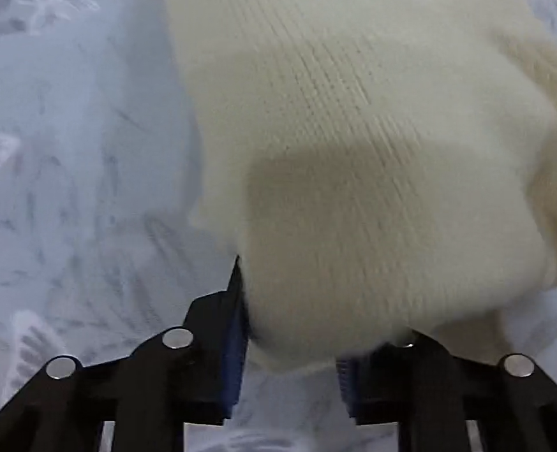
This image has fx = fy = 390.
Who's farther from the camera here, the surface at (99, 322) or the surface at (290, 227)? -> surface at (99, 322)
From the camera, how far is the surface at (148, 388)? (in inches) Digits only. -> 2.7
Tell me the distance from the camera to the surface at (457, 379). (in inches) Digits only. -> 2.7
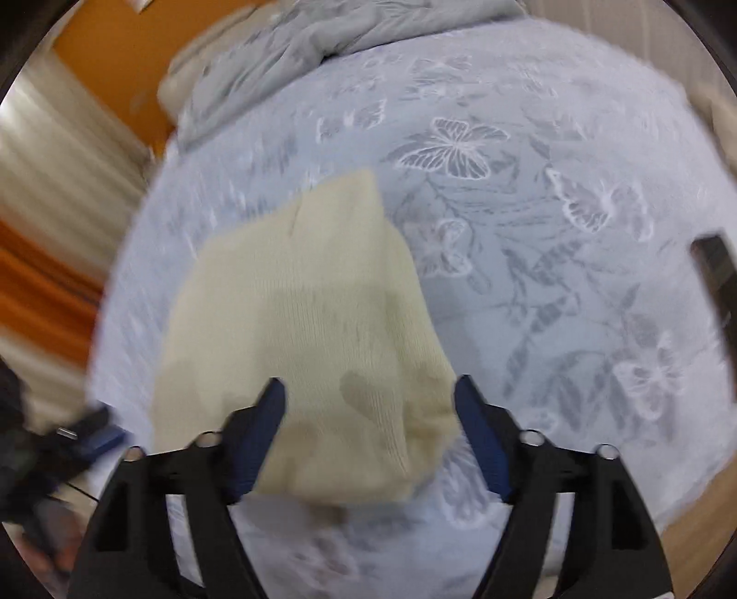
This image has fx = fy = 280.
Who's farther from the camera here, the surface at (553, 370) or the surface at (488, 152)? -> surface at (488, 152)
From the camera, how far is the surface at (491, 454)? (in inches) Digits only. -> 3.0
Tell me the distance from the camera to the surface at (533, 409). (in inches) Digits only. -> 6.5
